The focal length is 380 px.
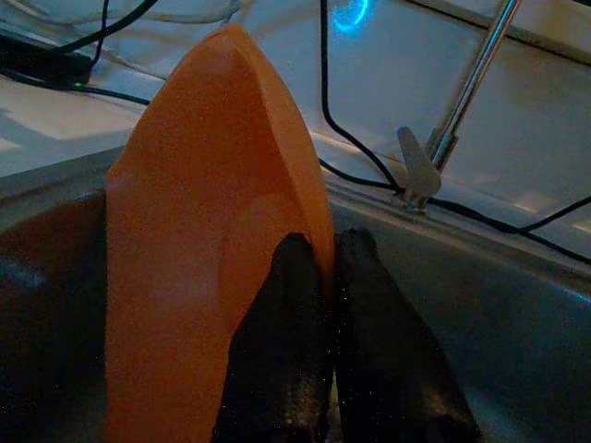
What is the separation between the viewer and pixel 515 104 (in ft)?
1.324

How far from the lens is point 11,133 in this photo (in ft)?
0.842

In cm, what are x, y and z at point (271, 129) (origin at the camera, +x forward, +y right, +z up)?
(9.9, -0.7, 2.4)

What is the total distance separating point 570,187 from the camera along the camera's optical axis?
17.05 inches

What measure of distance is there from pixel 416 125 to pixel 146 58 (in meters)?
0.332

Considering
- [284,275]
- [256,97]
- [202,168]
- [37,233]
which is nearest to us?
[284,275]

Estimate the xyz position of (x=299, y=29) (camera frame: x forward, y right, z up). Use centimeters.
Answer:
(40.7, 0.5, 20.9)

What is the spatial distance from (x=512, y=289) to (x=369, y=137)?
0.224 metres

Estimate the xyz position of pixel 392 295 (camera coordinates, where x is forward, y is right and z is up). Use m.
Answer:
(0.068, 0.018, -0.015)

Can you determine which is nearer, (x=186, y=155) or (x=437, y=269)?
(x=186, y=155)

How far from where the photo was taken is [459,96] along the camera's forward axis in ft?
1.187

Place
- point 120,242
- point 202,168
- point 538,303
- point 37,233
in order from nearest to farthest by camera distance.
point 202,168 < point 37,233 < point 120,242 < point 538,303

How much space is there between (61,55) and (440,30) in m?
0.412

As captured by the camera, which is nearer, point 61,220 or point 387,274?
point 387,274

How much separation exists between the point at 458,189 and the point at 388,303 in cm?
42.6

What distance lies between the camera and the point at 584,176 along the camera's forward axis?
1.395ft

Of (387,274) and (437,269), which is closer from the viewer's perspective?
(387,274)

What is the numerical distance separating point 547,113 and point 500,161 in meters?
0.067

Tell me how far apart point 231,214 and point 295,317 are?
0.263 feet

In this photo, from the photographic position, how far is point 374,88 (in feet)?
1.369

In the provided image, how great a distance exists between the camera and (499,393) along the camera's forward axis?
1.233 ft

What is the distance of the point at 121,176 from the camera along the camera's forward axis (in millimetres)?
210

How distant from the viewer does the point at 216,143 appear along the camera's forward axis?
14.0cm
